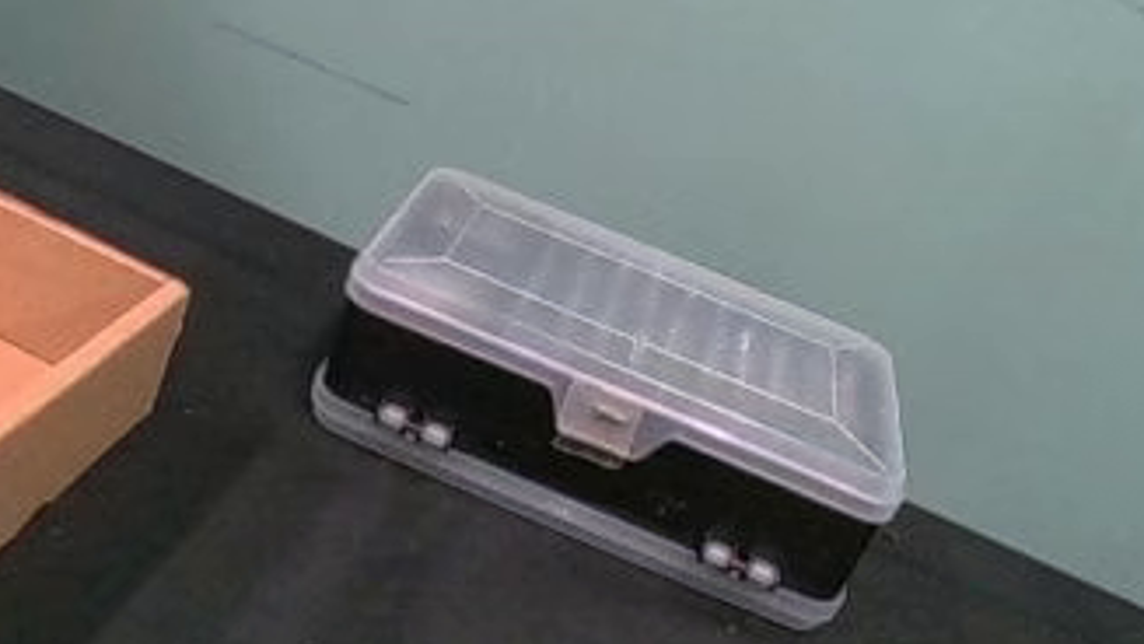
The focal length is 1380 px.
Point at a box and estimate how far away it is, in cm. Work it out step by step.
Pixel: (662, 411)
Edge pixels: (350, 281), (896, 510)
Span in the image = sqrt((896 - 350)^2 + (510 - 281)^2) = 592 px
True span: about 15.1 cm
Depth = focal length * true span / span in the image = 1380 * 15.1 / 592 = 35.2 cm
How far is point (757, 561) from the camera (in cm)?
36.2
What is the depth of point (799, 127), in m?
0.682
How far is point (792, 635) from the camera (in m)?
0.368
